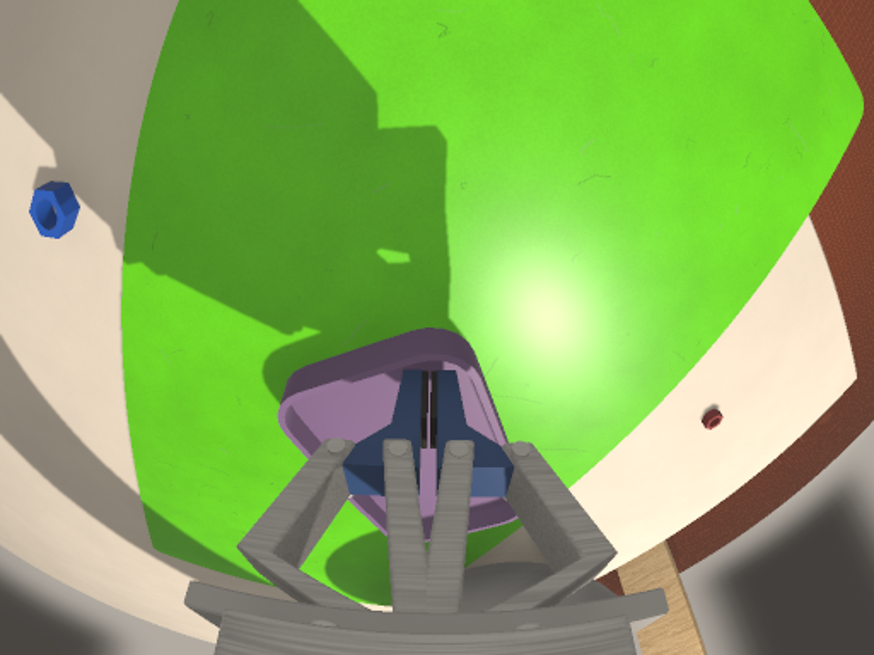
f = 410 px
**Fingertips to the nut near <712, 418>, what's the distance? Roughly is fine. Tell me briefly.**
The nut near <712, 418> sits 14 centimetres from the gripper's fingertips.

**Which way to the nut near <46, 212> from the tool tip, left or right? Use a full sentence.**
From the hand's current position, the nut near <46, 212> is to the left.

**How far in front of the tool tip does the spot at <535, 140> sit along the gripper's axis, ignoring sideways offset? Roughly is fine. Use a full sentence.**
The gripper's remaining advance to be level with the spot at <535, 140> is 1 centimetre.

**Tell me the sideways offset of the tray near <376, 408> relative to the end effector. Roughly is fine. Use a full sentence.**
The left/right gap between the gripper fingers and the tray near <376, 408> measures 2 centimetres left.

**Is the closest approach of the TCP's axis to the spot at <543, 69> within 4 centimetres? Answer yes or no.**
No

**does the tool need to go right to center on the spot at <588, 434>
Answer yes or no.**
Yes

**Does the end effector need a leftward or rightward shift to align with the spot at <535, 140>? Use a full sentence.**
Compared with the jaws, the spot at <535, 140> is off to the right.

